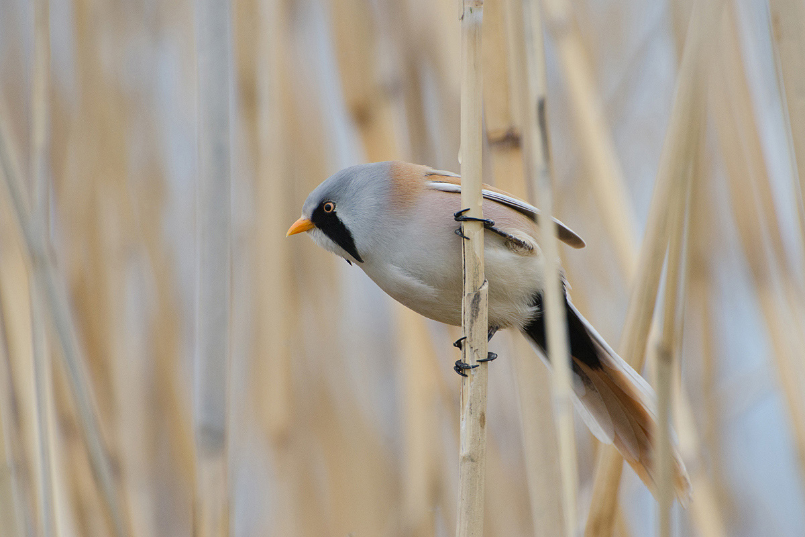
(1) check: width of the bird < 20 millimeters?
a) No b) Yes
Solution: a
